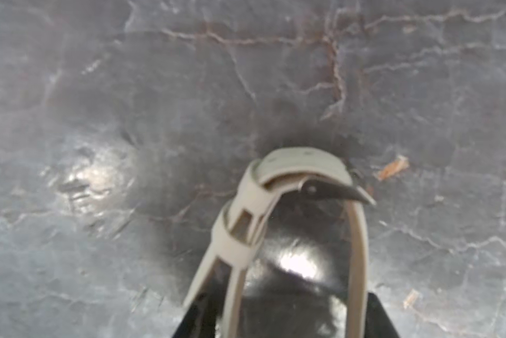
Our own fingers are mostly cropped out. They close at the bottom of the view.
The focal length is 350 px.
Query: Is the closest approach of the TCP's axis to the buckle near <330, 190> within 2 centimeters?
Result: Nope.
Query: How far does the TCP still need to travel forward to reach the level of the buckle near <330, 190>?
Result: Approximately 0.7 centimeters.
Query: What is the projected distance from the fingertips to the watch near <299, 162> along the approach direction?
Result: Approximately 0.6 centimeters.
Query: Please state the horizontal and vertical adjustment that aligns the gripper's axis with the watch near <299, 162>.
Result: Right: 0.3 centimeters, up: 4.3 centimeters.
